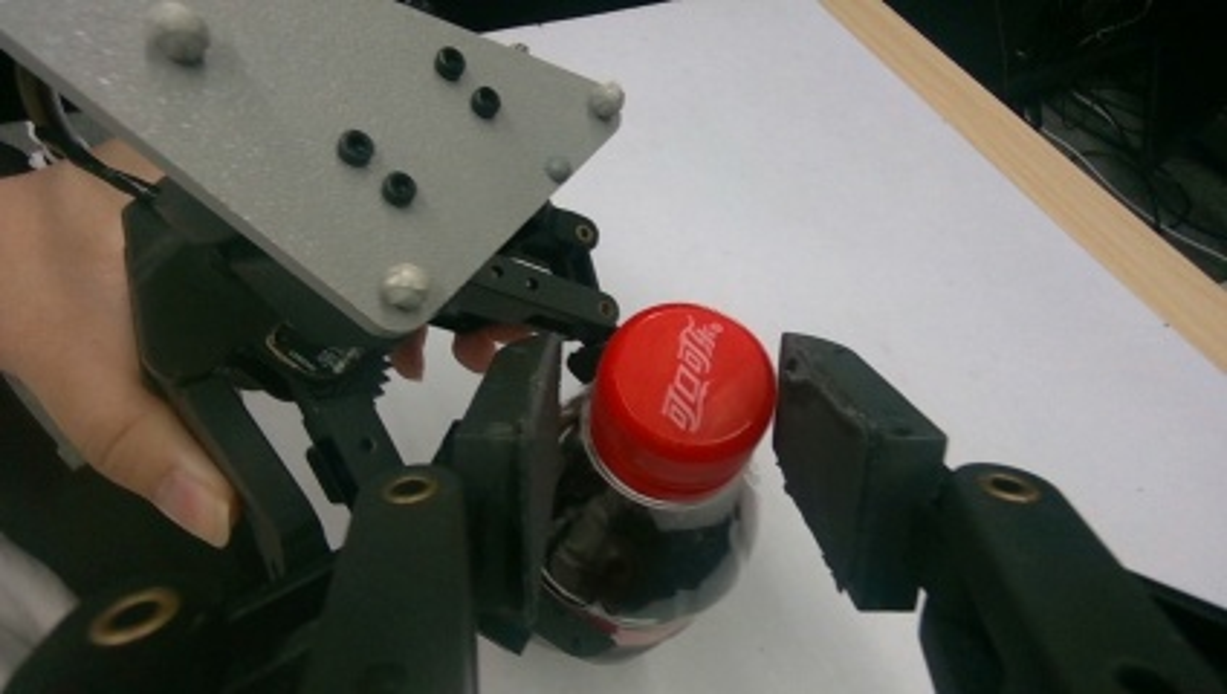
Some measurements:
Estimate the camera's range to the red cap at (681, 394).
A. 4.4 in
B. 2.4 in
A
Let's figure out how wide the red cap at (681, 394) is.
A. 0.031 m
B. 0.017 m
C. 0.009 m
A
